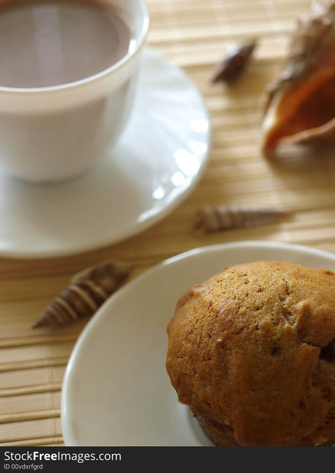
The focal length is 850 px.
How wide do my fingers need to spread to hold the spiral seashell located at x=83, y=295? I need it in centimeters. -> 1.6 cm
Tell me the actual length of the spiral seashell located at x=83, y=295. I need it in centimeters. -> 4.6 cm
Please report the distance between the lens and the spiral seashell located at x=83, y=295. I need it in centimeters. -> 34.5 cm
